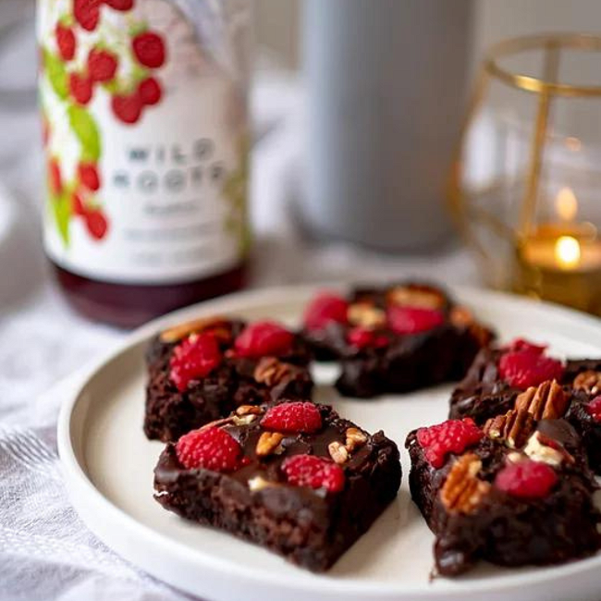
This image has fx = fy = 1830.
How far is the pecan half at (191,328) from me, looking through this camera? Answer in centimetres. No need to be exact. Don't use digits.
Sixty-two centimetres

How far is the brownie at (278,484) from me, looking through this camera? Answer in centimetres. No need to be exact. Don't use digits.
Fifty-two centimetres

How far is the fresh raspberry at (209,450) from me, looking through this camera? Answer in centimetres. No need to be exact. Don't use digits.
Fifty-four centimetres

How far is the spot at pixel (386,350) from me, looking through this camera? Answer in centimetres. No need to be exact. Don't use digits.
Sixty-three centimetres

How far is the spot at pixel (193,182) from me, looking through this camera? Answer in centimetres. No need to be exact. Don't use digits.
Sixty-six centimetres

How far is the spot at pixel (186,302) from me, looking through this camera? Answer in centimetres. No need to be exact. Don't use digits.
Sixty-eight centimetres

